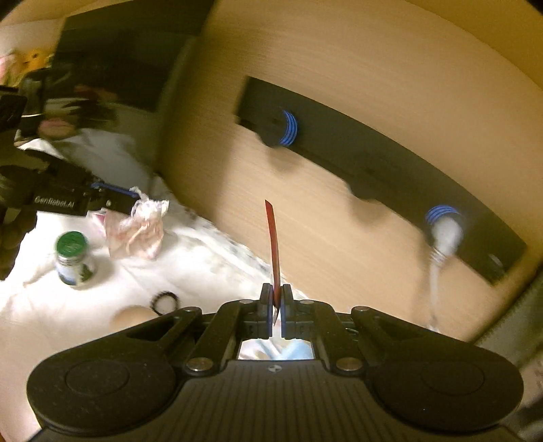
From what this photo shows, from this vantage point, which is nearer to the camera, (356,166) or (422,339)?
(422,339)

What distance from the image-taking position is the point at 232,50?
335 mm

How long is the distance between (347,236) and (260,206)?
0.501 feet

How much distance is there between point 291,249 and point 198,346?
367 mm

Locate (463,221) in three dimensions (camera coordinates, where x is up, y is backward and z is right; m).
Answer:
(0.014, -0.254, 0.233)

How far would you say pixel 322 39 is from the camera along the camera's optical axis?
10.72 inches

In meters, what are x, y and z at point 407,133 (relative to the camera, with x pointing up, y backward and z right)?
(0.127, -0.275, 0.166)

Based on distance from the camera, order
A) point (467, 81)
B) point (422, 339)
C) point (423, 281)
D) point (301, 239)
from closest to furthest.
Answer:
point (422, 339)
point (467, 81)
point (423, 281)
point (301, 239)

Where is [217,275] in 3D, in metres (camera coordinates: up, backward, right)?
(-0.076, -0.431, -0.106)

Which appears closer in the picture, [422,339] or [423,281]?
[422,339]

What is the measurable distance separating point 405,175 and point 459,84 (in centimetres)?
15.0

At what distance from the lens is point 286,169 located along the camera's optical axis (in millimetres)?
377

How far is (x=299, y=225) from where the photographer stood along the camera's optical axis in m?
0.40

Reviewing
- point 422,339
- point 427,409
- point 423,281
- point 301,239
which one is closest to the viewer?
point 427,409

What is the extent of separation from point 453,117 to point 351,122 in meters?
0.14

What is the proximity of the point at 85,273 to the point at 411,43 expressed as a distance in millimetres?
599

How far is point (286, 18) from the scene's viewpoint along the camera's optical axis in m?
0.28

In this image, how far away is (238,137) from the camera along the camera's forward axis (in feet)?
1.29

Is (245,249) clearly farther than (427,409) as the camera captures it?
Yes

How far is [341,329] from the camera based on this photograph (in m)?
0.07

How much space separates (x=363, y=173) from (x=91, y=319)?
0.47 meters

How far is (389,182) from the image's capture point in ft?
0.94

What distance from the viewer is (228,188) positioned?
438 millimetres
